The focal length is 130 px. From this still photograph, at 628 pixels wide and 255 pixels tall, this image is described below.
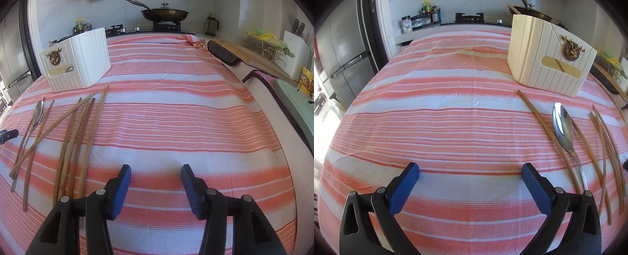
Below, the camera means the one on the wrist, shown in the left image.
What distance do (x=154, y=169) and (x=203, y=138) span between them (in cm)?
7.1

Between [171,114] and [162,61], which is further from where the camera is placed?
[162,61]

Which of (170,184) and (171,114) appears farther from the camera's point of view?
(171,114)

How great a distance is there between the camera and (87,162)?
0.413 feet

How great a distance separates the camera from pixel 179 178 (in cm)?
11.6

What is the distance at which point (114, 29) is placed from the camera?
67.6cm

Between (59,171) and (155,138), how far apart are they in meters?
0.130

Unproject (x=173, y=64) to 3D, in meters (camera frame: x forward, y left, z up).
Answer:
(0.304, -0.044, 0.167)

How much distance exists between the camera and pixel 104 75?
0.277 m

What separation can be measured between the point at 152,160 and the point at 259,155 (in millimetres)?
136

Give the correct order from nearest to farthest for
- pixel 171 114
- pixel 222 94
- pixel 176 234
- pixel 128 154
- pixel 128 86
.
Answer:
pixel 176 234, pixel 128 154, pixel 171 114, pixel 222 94, pixel 128 86

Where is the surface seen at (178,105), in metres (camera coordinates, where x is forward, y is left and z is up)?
(0.188, -0.032, 0.033)

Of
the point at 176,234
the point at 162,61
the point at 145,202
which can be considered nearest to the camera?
the point at 176,234

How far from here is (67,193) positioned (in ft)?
0.324

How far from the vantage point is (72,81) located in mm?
228

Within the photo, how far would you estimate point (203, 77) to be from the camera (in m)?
0.250

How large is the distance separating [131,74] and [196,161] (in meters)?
0.234

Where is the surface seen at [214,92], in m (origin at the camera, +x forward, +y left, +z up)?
(0.213, -0.107, 0.067)

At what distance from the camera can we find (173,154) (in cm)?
13.5

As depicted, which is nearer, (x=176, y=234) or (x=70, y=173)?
(x=176, y=234)

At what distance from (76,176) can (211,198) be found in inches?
5.30

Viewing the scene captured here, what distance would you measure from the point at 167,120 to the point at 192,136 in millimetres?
40

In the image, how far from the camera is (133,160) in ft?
0.426
